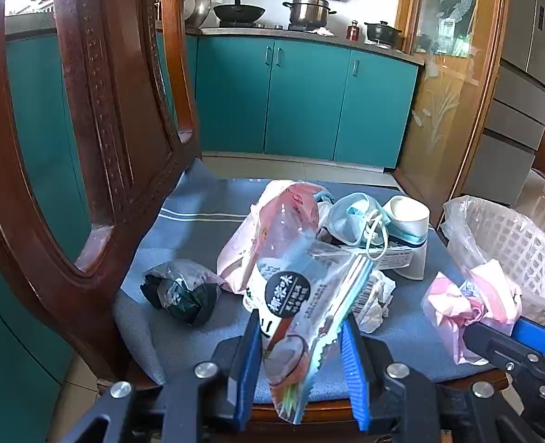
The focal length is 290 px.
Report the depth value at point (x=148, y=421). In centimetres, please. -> ~6.1 cm
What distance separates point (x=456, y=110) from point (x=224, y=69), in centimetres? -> ~120.7 cm
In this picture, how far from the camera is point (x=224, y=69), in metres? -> ~1.416 m
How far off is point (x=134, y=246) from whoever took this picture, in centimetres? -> ~25.2 cm
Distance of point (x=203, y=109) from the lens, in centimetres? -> ~154.2 cm
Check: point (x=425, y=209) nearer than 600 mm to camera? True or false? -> true
